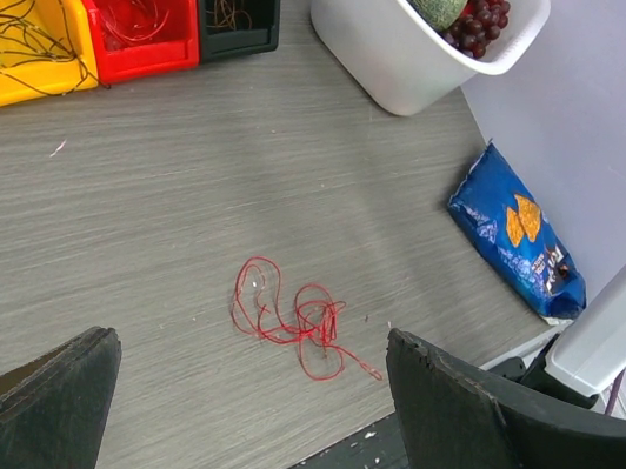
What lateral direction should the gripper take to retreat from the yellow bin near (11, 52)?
right

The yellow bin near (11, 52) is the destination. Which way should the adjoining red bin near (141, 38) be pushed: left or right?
left

